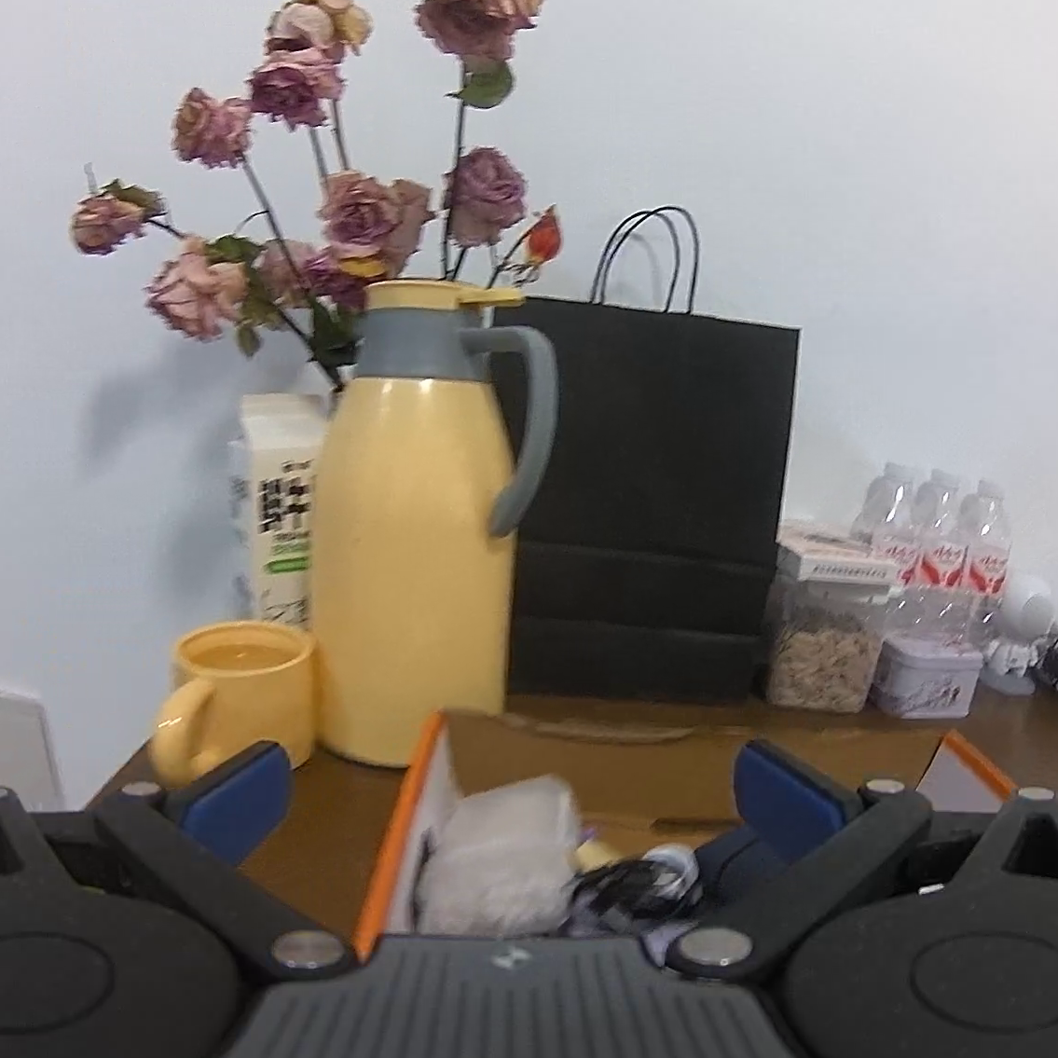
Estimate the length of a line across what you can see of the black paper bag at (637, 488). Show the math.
True size ≈ 32.7 cm
Edge pixels: (625, 699), (648, 309)
Size in the image = sqrt((648 - 625)^2 + (699 - 309)^2) = 391 px
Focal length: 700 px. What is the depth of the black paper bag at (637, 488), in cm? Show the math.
Distance from the camera = focal length * true size / size in the image = 700 * 32.7 / 391 = 58.5 cm
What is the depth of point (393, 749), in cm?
44.2
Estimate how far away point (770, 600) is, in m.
0.581
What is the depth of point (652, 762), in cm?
38.7
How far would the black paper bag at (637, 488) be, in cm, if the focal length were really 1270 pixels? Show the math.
Distance from the camera = focal length * true size / size in the image = 1270 * 32.7 / 391 = 106.2 cm
